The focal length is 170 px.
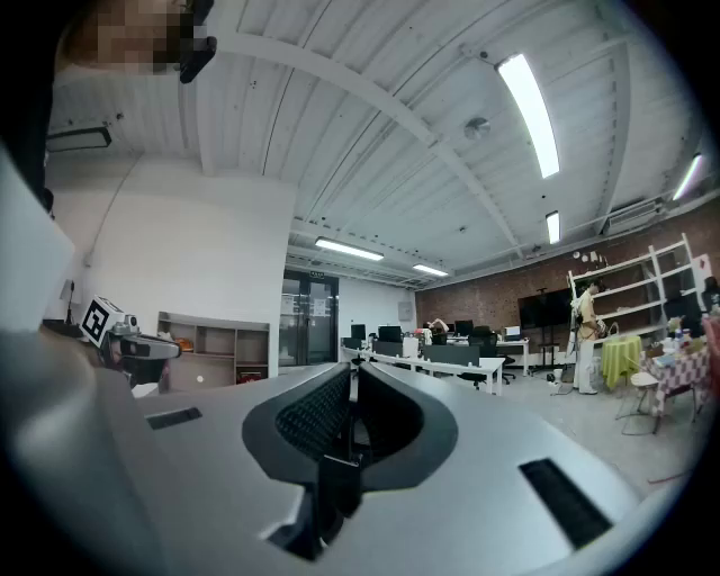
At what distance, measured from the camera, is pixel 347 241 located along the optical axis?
294.6 centimetres

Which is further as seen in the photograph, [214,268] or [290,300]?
[290,300]

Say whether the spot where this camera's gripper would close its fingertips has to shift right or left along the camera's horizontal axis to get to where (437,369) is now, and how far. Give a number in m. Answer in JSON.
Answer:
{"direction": "right", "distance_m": 1.099}

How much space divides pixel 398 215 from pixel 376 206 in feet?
1.342

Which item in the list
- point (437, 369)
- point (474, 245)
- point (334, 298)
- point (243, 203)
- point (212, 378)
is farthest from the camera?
point (334, 298)

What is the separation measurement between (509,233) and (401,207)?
2013 millimetres

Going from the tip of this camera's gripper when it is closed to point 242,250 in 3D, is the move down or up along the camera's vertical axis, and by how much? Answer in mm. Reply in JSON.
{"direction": "up", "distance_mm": 341}

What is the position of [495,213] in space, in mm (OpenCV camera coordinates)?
(1924, -949, 1856)

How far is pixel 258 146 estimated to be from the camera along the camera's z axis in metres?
1.248

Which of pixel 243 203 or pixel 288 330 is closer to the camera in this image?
pixel 243 203

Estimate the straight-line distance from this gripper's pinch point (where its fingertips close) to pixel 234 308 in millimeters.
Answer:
1515

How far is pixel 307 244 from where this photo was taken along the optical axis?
128.10 inches

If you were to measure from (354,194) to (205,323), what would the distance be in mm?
2071

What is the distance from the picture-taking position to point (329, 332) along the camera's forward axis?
4.399m

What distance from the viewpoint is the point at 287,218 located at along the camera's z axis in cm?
166.1

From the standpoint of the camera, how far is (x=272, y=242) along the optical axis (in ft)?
5.022

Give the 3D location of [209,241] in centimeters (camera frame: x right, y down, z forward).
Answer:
(-127.8, -36.0, 120.9)

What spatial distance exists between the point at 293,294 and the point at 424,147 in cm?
398.0

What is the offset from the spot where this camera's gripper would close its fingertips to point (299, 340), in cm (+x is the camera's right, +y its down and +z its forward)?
(-137.1, 138.9, 388.9)

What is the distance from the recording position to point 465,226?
256.2cm

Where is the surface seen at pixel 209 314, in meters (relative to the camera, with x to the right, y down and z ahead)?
(-1.173, 0.260, 1.117)

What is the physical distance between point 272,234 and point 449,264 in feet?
14.524

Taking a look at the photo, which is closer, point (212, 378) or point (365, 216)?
point (212, 378)

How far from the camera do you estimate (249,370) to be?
110.6 cm

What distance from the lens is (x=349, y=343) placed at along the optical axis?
403.5 cm

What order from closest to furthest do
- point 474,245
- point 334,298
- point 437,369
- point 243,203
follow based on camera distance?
point 243,203 → point 437,369 → point 474,245 → point 334,298

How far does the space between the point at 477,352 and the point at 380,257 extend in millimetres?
1984
